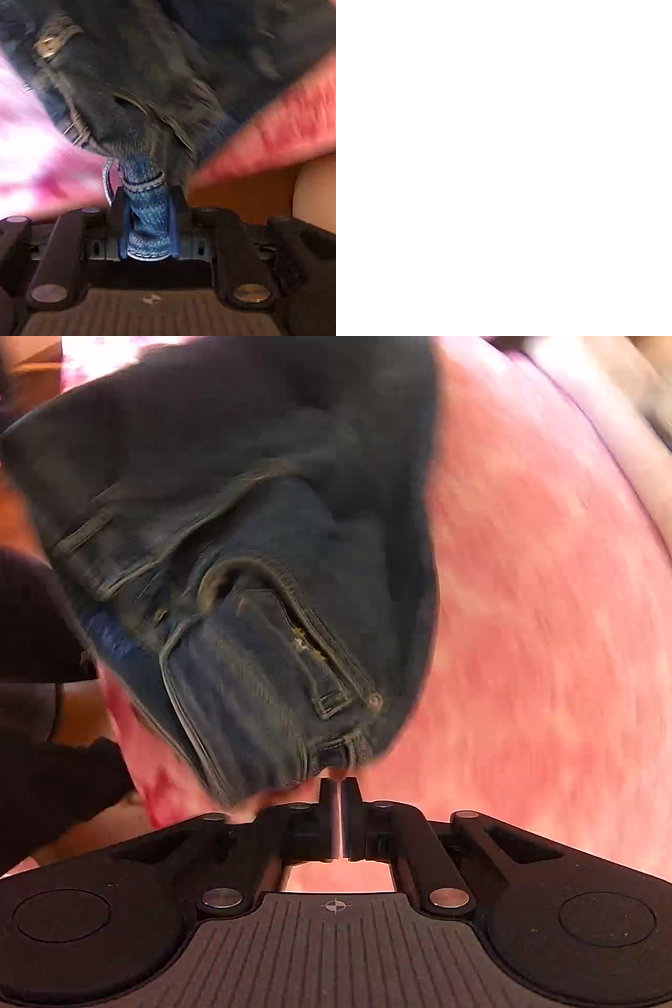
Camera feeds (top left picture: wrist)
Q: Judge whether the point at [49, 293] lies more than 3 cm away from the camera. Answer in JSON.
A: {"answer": true}
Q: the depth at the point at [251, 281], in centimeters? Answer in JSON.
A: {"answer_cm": 7.0}
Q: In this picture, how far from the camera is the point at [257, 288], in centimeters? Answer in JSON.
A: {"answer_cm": 6.7}
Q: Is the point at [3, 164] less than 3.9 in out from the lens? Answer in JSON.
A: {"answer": false}
